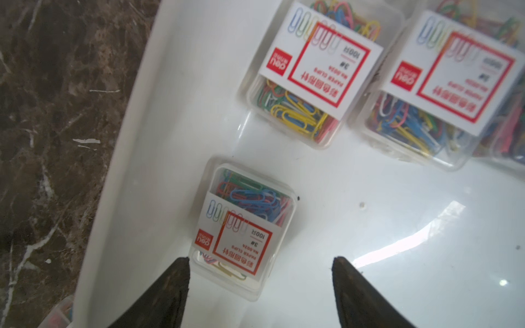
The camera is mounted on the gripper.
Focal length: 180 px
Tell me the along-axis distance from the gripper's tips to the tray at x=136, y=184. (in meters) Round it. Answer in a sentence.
The forward distance from the fingertips along the gripper's pointing direction to the tray at x=136, y=184 is 0.06 m.

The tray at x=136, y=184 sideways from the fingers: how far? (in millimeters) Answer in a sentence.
Measured sideways from the fingers, the position of the tray at x=136, y=184 is 99 mm left.

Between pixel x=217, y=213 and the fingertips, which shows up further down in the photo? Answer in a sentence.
In the photo, the fingertips appear further down.

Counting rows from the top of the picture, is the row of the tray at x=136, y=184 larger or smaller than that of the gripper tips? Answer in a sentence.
The row number is smaller for the tray at x=136, y=184.

